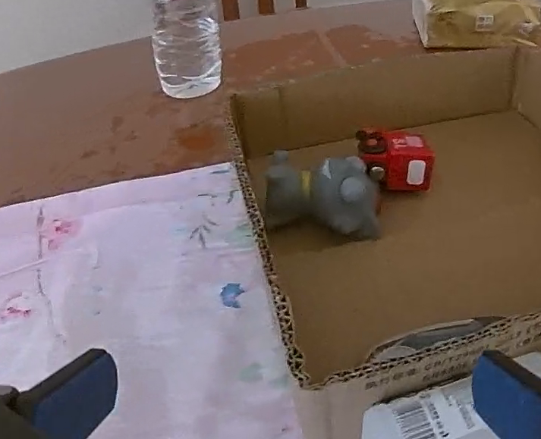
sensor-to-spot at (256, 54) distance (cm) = 59
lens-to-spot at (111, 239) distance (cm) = 39
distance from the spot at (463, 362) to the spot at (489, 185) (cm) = 20
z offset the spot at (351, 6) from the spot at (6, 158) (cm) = 18
